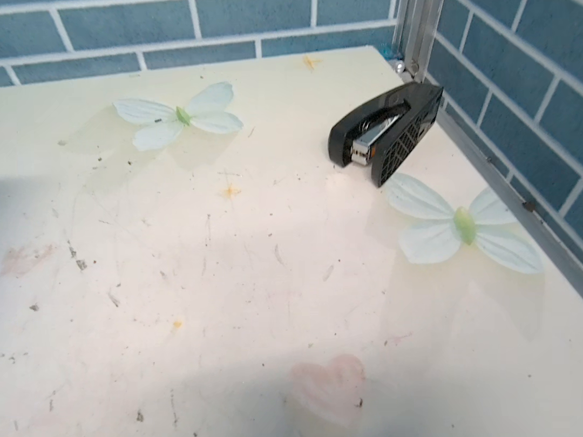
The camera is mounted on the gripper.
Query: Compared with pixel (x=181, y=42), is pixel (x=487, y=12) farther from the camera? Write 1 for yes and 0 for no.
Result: 0
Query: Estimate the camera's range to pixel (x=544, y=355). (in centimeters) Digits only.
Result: 17.9
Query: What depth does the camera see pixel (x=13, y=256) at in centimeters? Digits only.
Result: 22.2
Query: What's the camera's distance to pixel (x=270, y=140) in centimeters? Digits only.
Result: 30.7
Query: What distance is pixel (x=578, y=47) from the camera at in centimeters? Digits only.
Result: 26.5
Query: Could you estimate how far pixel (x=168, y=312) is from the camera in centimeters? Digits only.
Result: 19.5
